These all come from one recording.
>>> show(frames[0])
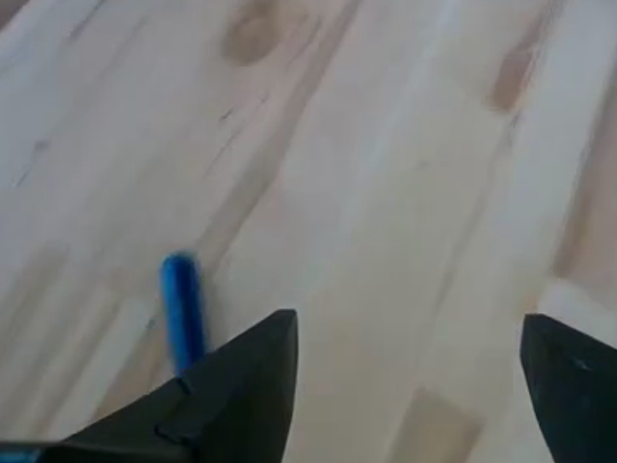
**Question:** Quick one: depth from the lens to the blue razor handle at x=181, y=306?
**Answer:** Approximately 17.2 cm.

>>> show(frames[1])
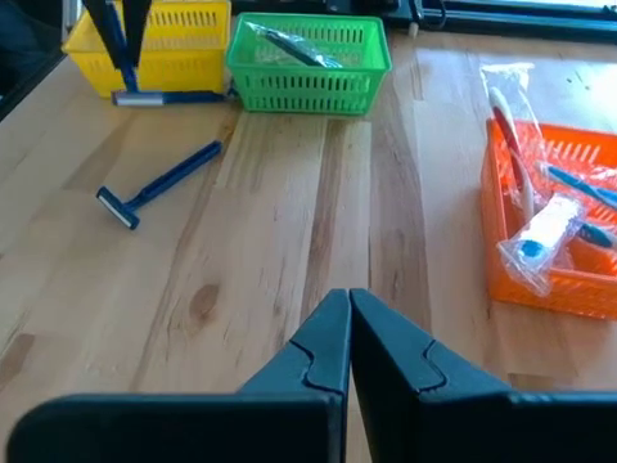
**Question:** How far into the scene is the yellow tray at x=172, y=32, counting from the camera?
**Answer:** Maybe 46.7 cm.

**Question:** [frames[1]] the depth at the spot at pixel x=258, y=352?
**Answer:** I'd say 26.1 cm.

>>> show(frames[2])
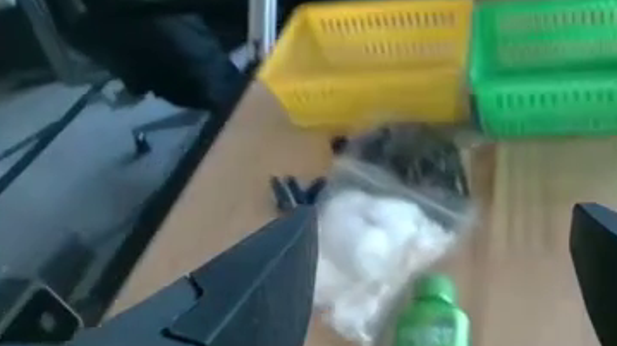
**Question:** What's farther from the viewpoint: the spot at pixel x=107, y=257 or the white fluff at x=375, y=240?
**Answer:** The more distant is the spot at pixel x=107, y=257.

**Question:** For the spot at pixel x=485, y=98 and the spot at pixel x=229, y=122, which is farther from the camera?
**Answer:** I'd go with the spot at pixel x=229, y=122.

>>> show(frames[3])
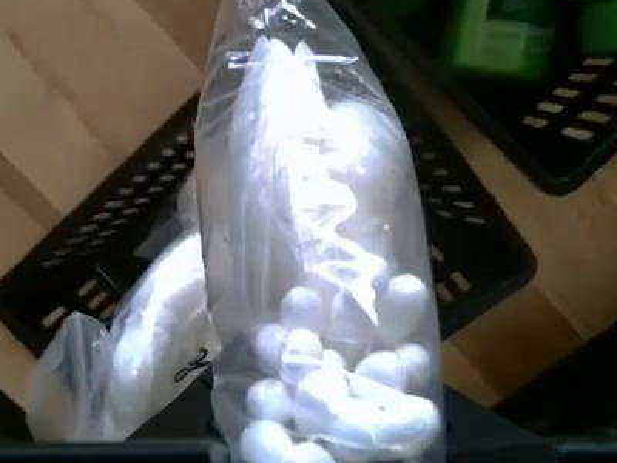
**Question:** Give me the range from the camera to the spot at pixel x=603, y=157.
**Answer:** Estimated at 15.1 cm.

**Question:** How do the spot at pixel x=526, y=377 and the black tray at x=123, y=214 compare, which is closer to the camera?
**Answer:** The black tray at x=123, y=214, it seems.

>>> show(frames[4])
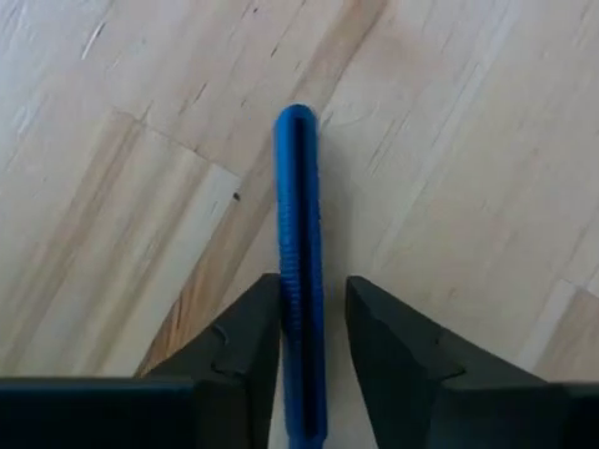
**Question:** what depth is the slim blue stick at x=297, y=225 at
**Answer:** That's 10.0 cm.

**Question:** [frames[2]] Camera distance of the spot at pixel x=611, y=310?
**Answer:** The depth is 8.5 cm.

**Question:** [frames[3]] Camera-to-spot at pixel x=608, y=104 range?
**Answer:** Its depth is about 15.8 cm.

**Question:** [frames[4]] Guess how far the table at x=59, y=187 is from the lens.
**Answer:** Depth: 10.7 cm.

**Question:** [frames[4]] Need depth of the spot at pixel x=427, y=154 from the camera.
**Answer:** I'd estimate 11.3 cm.

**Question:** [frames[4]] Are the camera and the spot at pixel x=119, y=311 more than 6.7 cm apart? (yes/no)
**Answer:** Yes

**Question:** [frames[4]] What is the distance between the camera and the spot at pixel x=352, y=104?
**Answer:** Maybe 11.1 cm.

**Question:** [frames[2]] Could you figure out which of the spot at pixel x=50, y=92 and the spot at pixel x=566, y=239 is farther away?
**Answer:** Looks like the spot at pixel x=50, y=92.

